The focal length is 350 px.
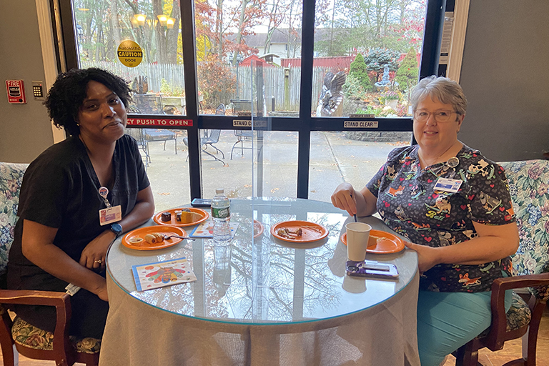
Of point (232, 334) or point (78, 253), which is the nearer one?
point (232, 334)

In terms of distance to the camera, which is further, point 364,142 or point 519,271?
point 364,142

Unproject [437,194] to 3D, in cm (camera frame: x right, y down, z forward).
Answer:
(66, 5, 142)

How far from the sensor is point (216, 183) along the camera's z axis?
8.68 ft

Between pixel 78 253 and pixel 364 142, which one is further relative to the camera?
pixel 364 142

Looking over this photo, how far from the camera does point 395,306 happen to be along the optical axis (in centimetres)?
105

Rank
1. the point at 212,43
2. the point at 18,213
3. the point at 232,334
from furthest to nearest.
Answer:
the point at 212,43, the point at 18,213, the point at 232,334

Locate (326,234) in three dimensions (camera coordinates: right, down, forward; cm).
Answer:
(21, 21, 145)

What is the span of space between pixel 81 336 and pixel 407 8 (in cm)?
263

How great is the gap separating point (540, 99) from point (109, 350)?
2805mm

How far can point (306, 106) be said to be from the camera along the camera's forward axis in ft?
8.23

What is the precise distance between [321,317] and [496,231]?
834 millimetres

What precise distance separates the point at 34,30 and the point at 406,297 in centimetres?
289

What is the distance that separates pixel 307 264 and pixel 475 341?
76cm

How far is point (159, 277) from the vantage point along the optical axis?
3.68ft

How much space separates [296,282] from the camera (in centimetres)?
112

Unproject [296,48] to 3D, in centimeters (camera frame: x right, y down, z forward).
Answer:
(15, -93, 245)

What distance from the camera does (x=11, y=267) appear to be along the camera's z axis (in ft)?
4.57

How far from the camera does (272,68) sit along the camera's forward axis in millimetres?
1925

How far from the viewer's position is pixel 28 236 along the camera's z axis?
1.26 meters

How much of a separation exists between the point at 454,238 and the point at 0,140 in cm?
313

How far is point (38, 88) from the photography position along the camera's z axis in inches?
101

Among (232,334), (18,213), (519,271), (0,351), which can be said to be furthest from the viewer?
(0,351)
